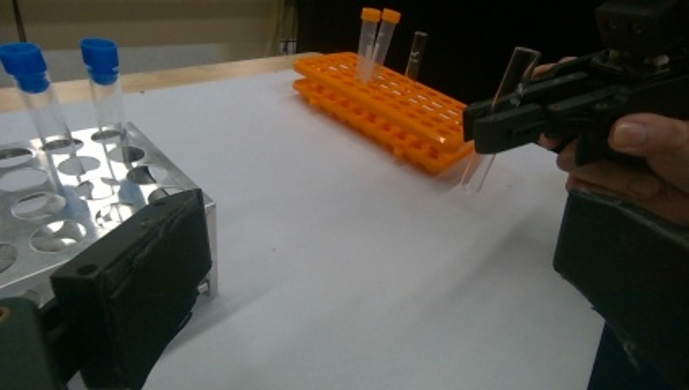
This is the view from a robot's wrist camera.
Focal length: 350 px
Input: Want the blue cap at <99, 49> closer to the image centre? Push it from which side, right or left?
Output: Left
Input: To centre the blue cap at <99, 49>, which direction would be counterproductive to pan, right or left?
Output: Right
